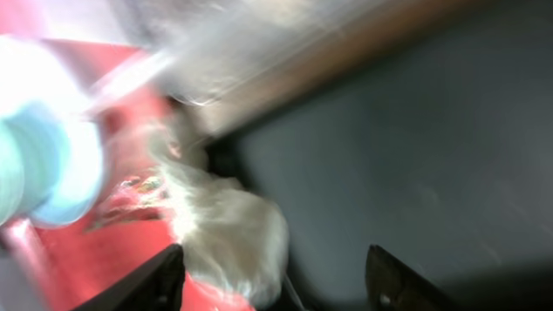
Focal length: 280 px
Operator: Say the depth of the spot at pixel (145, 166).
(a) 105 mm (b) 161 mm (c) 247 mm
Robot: c
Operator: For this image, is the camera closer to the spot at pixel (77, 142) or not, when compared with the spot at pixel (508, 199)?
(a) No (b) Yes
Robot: a
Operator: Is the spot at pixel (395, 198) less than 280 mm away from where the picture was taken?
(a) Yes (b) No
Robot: a
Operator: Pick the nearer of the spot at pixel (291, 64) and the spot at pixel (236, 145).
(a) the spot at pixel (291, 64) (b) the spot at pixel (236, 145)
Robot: a
